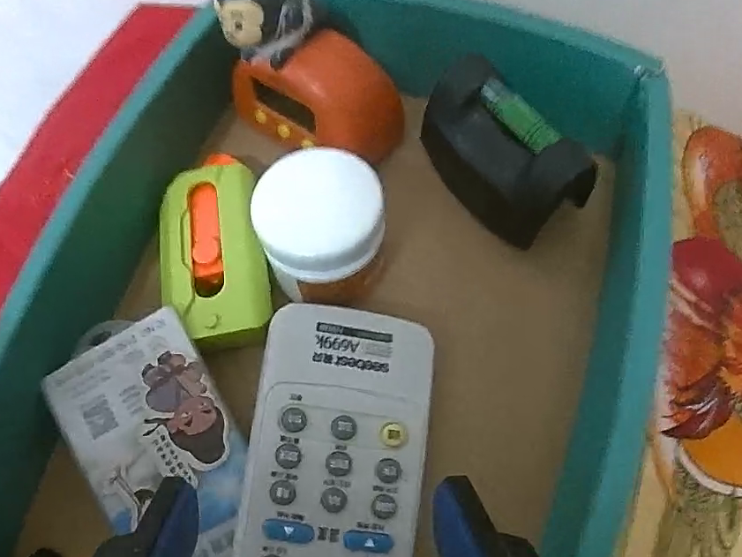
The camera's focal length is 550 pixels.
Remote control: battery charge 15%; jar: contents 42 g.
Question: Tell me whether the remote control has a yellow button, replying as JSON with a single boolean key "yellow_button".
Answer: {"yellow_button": true}

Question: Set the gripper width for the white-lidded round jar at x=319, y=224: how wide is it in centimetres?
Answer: 4.0 cm

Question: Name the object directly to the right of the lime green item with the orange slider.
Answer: The round jar with the white lid is directly to the right of the lime green item.

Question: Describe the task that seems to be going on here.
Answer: The gripper seems to be reaching into a box of small items, probably to pick up the remote control.

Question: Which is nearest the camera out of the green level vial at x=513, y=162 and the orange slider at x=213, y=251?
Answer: The green level vial

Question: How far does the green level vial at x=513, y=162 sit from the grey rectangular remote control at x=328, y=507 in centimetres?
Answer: 12.5 cm

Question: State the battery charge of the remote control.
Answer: The remote control's battery charge is 15%.

